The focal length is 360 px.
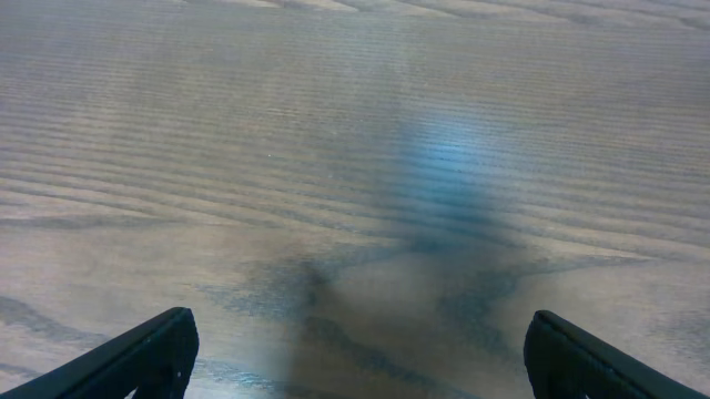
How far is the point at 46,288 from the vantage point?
0.181m

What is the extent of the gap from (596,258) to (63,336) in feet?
0.876

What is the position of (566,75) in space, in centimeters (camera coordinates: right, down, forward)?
(13.9, -8.3, 23.9)

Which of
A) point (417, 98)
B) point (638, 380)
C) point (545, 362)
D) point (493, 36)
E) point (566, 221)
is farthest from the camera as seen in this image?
point (493, 36)

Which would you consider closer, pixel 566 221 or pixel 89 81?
pixel 566 221

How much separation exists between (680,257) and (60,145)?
357 millimetres

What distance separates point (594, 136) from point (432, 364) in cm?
16.7

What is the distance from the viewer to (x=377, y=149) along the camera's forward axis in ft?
0.705

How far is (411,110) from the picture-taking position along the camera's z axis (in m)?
0.228

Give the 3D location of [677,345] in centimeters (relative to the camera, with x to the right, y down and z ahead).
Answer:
(14.9, 6.8, 16.7)

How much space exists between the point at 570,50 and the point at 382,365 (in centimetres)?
24.2

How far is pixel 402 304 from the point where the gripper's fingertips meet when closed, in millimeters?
86

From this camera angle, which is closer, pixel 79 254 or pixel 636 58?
pixel 79 254

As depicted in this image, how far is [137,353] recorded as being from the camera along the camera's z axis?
0.235ft

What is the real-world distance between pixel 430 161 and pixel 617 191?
10.6 centimetres

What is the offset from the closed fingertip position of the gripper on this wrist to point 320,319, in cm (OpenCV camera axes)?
(-1.7, 2.4, 7.8)

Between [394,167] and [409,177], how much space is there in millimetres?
11

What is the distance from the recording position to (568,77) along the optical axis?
23.8 cm

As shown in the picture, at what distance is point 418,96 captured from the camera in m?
0.232

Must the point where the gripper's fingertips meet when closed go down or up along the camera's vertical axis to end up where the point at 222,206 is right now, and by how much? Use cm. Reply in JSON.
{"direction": "up", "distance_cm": 3.0}

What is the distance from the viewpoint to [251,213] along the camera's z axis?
198 mm

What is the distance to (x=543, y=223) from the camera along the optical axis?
194 mm

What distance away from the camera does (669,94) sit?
23.1cm

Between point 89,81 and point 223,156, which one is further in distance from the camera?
point 89,81

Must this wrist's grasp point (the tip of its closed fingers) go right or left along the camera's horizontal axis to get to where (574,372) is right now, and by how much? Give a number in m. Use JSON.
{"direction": "right", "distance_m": 0.046}

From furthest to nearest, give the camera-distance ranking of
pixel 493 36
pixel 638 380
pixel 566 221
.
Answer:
pixel 493 36 → pixel 566 221 → pixel 638 380

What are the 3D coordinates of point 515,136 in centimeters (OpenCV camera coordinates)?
(9.5, -3.9, 21.8)
